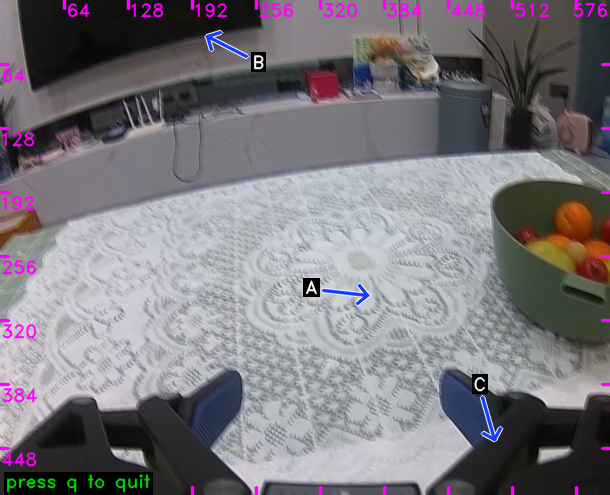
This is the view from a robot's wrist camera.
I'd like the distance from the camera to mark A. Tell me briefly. 0.36m from the camera.
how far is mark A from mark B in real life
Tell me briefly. Approximately 1.79m.
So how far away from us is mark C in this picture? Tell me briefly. It's about 0.07m away.
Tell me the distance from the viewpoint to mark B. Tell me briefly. About 1.68m from the camera.
